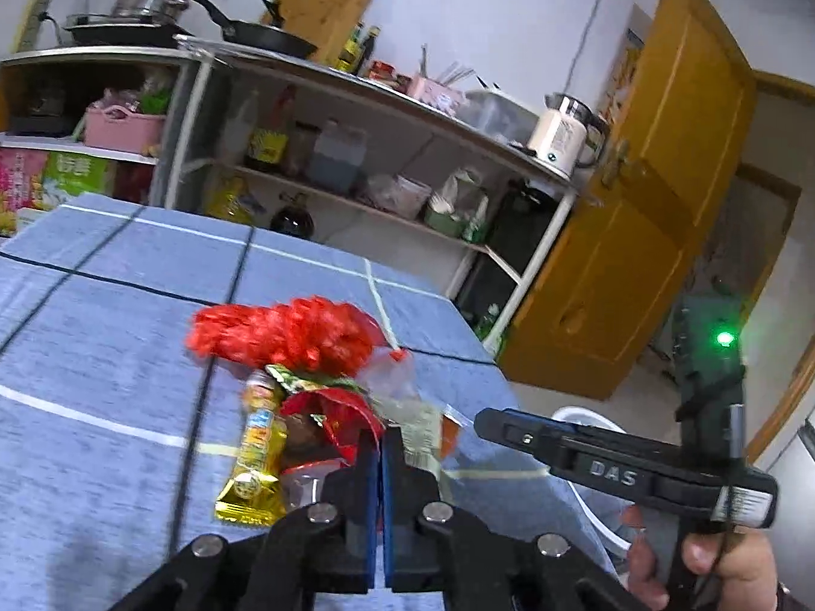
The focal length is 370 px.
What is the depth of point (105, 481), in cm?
14.2
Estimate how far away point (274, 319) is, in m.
0.23
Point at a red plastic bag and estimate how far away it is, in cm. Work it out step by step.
Location: (317, 333)
Edge pixels: (283, 365), (289, 303)
Size in pixels = √((289 − 283)² + (365 − 303)²) = 62 px
Real size ≈ 4.1 cm
Distance from the camera = focal length × real size ÷ size in pixels = 370 × 4.1 ÷ 62 = 24.5 cm
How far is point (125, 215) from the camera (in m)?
0.37
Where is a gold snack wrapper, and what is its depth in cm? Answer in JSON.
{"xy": [250, 499], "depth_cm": 16.3}
